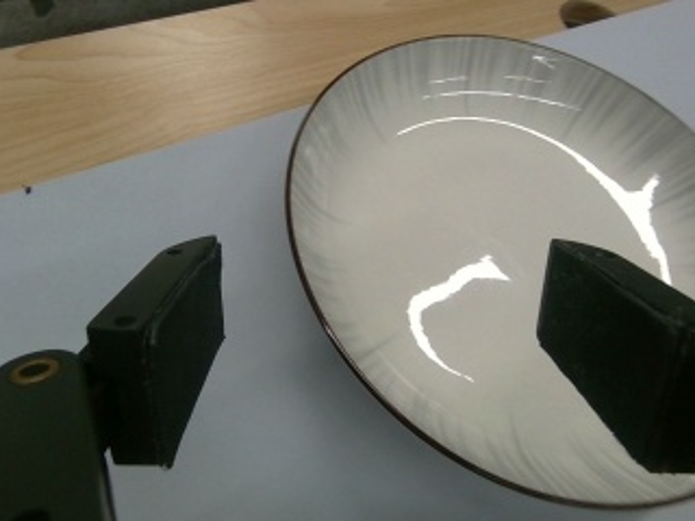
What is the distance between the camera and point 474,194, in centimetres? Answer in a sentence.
The camera is separated from point 474,194 by 20.2cm.
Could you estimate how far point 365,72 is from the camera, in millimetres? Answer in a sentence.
The estimated depth of point 365,72 from the camera is 191mm.
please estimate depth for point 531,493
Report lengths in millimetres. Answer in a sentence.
The depth of point 531,493 is 123mm.
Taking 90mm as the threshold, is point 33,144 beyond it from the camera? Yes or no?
Yes.
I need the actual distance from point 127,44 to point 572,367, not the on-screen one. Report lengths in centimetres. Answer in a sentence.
The vector from point 127,44 to point 572,367 has a length of 25.8cm.
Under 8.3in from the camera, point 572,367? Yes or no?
Yes.
